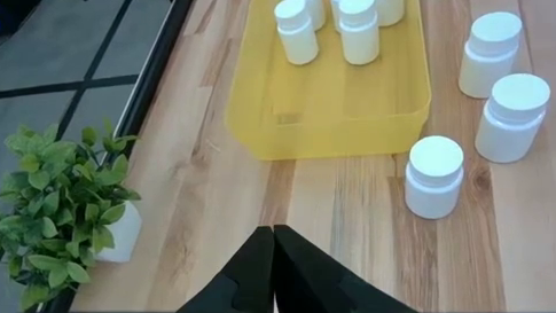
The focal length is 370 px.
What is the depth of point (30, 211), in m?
0.319
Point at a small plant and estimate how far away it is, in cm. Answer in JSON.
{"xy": [64, 193], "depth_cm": 32.2}
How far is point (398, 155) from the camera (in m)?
0.357
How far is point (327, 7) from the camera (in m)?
0.495
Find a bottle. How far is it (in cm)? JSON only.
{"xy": [493, 44], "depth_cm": 30.5}
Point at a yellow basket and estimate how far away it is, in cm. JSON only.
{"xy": [325, 109], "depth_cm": 41.6}
